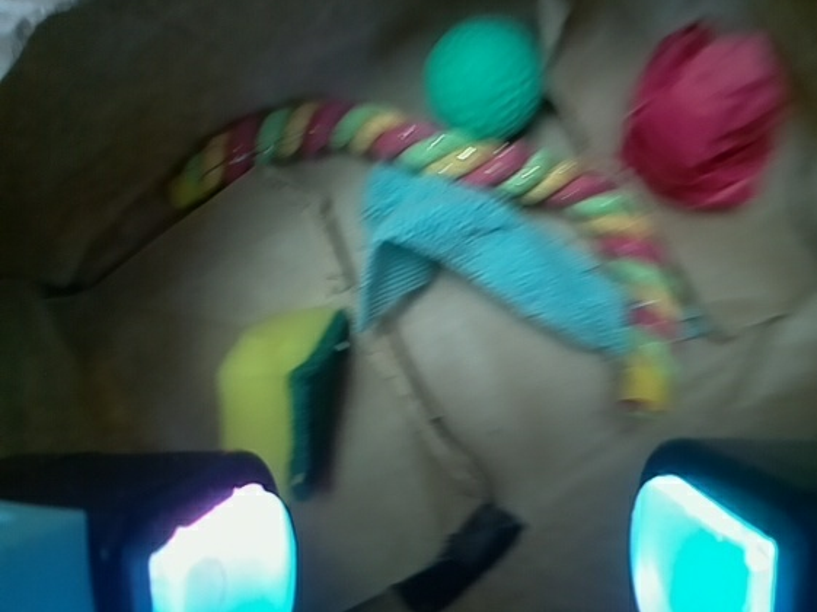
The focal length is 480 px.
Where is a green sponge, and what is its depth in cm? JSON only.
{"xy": [280, 378], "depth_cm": 14.1}
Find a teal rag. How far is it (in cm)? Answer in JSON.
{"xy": [428, 222], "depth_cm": 14.4}
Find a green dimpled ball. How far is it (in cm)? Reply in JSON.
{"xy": [484, 67], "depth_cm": 14.9}
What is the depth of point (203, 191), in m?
0.172
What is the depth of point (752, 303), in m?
0.168
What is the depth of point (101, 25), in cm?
12.0
